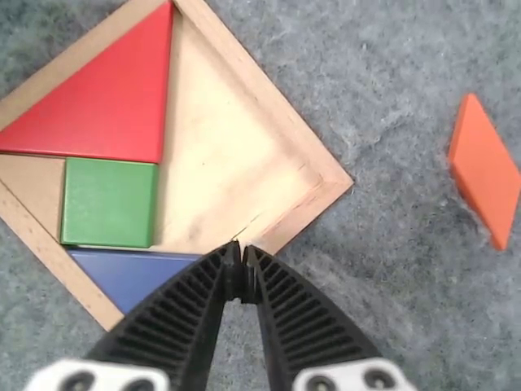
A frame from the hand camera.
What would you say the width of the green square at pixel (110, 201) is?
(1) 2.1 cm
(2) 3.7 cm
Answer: 2
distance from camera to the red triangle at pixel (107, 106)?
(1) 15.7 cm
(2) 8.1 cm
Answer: 1
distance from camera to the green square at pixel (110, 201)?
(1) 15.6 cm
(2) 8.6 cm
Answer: 1
